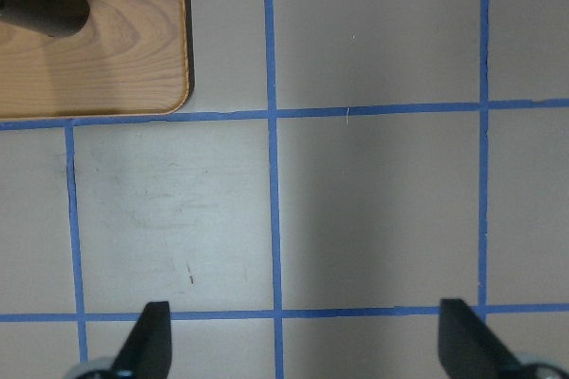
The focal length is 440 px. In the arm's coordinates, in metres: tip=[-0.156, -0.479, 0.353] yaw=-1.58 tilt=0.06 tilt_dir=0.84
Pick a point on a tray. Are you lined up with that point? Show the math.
Tray: pixel (124, 65)
Where the gripper would land: (292, 181)
Offset right in the picture ≈ -0.194 m
Offset up in the picture ≈ 0.137 m
Picture right, in the arm's axes = (cos(yaw), sin(yaw)) = (cos(-1.58), sin(-1.58)) = (-0.009, -1.000)
Picture up, in the arm's axes = (-sin(yaw), cos(yaw)) = (1.000, -0.009)
Move = offset right * picture right + offset up * picture up = -0.194 * (-0.009, -1.000) + 0.137 * (1.000, -0.009) = (0.139, 0.193) m
Goal = tip + move = (-0.156, -0.479) + (0.139, 0.193) = (-0.017, -0.286) m
Distance to move = sqrt(0.139^2 + 0.193^2) = 0.238 m
Lined up (within 0.02 m)? 0.238 >= 0.02, so no
